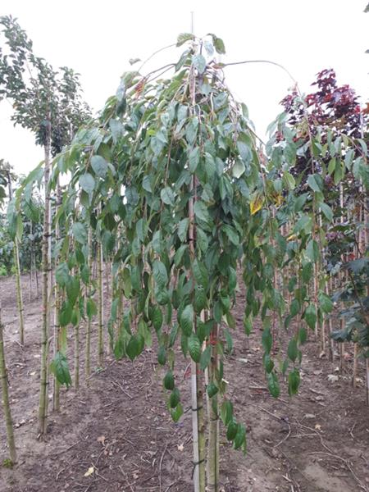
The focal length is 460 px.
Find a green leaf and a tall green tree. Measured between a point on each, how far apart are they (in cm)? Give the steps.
Green leaf: at (61, 369), depth: about 165.2 cm
Tall green tree: at (184, 234), depth: about 164.9 cm
Offset across the image: about 66.2 cm
Depth offset = 165.2 - 164.9 = 0.3 cm
Total distance = sqrt(offset across the image^2 + depth offset^2) = sqrt(66.2^2 + 0.3^2) = 66.2 cm
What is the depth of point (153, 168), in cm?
174.9
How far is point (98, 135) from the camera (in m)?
1.704
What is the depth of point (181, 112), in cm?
172.0
